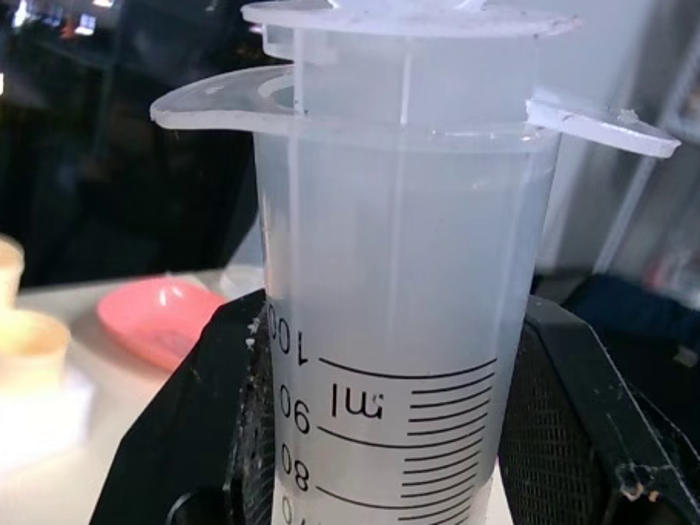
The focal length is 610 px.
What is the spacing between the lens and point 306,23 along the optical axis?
6.5 centimetres

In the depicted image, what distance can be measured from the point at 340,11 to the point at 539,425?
0.056 meters

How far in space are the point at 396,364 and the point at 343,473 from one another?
0.060ft

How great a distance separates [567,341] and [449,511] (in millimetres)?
29

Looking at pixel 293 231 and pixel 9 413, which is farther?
pixel 9 413

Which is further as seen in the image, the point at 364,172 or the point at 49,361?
the point at 49,361

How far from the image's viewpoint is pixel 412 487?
7.9 cm

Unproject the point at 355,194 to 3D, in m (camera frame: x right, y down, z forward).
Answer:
(0.000, -0.007, 0.066)

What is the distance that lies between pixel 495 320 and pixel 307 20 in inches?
1.61

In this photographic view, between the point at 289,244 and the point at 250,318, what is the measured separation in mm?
16

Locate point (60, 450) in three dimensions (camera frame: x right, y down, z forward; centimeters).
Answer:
(-20.4, 13.3, 41.7)

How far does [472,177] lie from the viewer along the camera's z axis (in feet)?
0.218

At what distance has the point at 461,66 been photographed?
0.216 ft

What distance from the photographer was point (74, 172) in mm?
979

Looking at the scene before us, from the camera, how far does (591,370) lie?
7.3 cm

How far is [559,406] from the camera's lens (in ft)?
0.236

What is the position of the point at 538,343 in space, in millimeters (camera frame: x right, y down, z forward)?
(24, 10, 79)

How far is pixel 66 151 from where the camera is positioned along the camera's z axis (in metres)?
0.958

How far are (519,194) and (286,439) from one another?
4.5cm

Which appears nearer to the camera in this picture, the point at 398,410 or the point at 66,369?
the point at 398,410

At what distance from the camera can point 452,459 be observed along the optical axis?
0.260ft
